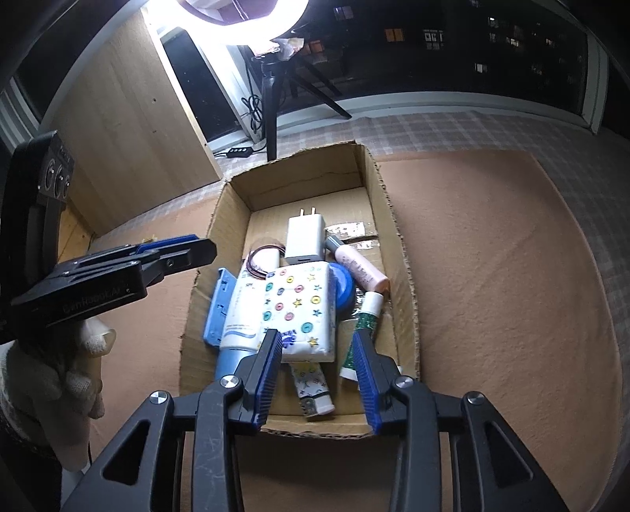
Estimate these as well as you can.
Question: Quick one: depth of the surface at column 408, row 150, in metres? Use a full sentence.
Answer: Looking through the camera, the surface at column 408, row 150 is about 0.30 m away.

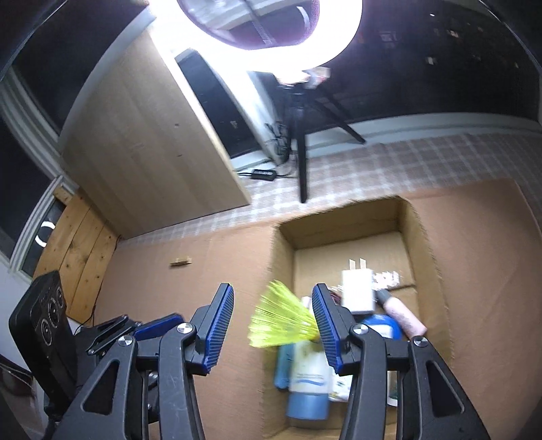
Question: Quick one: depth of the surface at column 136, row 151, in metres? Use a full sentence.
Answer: Looking through the camera, the surface at column 136, row 151 is about 0.36 m away.

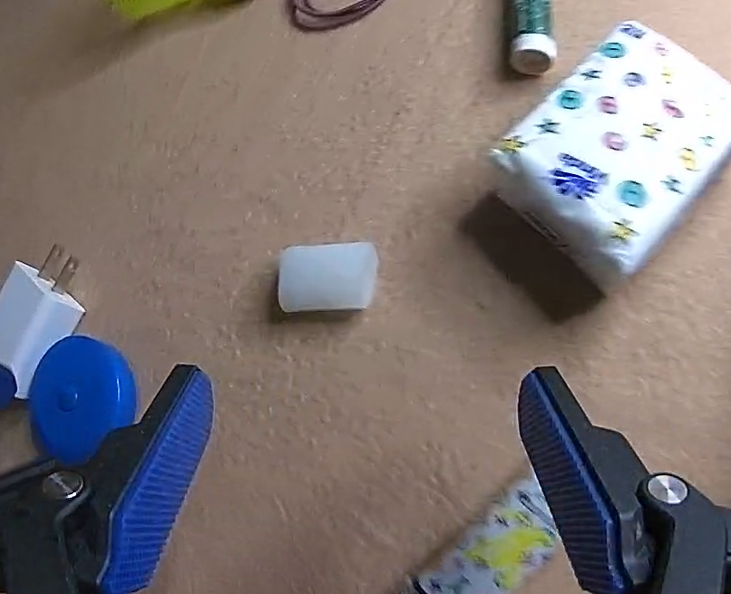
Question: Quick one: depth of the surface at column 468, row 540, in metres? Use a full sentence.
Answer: Looking through the camera, the surface at column 468, row 540 is about 0.14 m away.

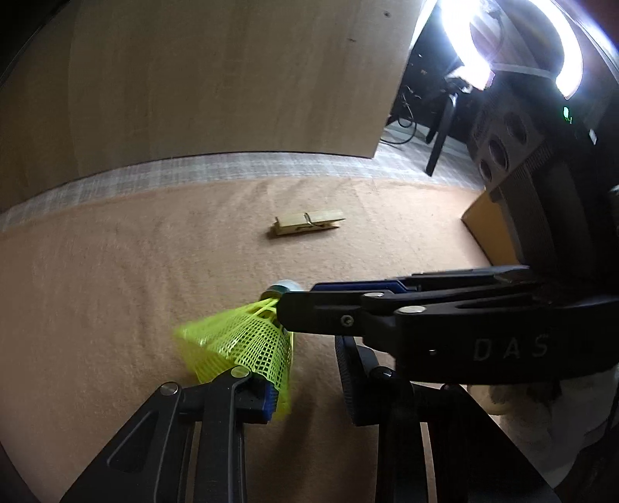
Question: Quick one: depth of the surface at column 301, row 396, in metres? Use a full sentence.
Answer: Looking through the camera, the surface at column 301, row 396 is about 0.12 m away.

